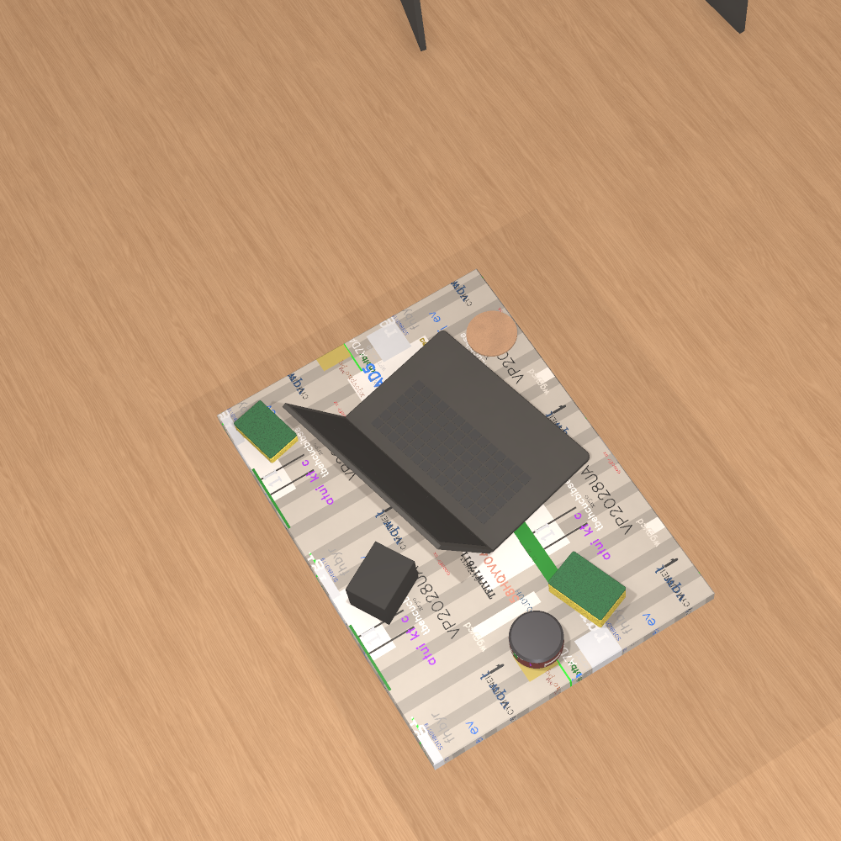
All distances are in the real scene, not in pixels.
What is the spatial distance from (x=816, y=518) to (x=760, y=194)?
75.2 cm

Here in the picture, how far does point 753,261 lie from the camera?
376.7 centimetres

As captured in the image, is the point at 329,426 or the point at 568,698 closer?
the point at 329,426

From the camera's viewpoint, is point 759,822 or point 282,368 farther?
point 282,368

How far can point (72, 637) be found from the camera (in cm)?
353.0

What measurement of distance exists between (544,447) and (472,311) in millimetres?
291

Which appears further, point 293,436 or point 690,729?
point 690,729

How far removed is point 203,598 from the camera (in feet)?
11.620

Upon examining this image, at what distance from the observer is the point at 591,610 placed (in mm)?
2775

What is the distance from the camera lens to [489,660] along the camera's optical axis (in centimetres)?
279.6

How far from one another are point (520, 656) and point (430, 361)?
549 mm

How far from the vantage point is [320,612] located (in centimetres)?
350.7

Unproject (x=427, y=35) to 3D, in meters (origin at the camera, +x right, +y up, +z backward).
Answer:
(0.016, 0.876, -4.102)

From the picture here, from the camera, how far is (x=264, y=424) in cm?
298.5

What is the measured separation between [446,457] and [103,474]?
101.3 centimetres

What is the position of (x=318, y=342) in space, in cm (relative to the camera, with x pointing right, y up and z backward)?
(-21.4, 16.3, -377.3)

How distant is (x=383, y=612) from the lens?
2792 mm
